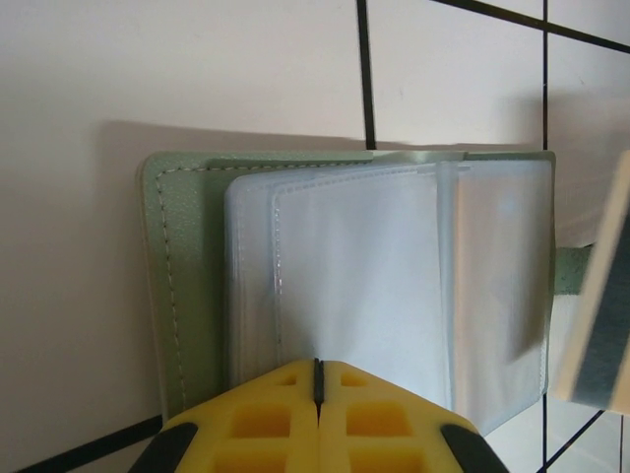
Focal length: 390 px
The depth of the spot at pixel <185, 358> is 0.08 m.
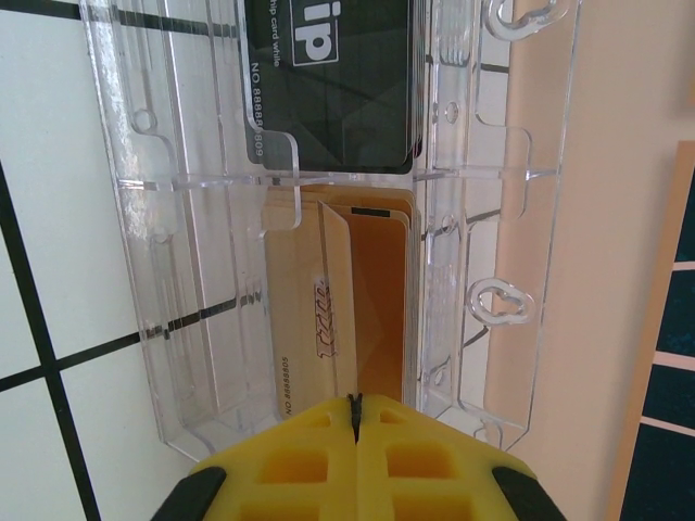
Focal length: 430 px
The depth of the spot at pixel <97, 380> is 0.14 m.
